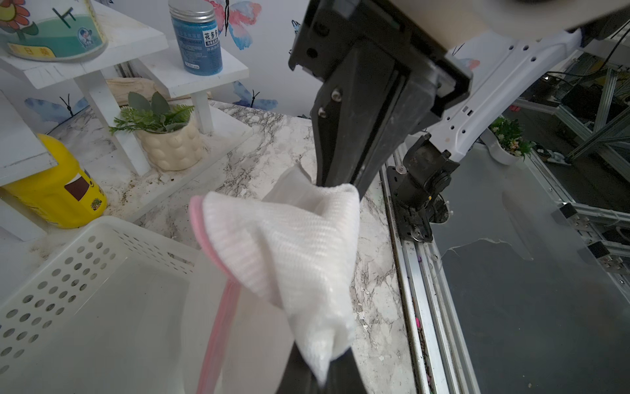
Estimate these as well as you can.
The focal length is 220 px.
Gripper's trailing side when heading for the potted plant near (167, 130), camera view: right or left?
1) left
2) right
2
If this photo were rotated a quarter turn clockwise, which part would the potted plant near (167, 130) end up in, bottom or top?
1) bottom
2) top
2
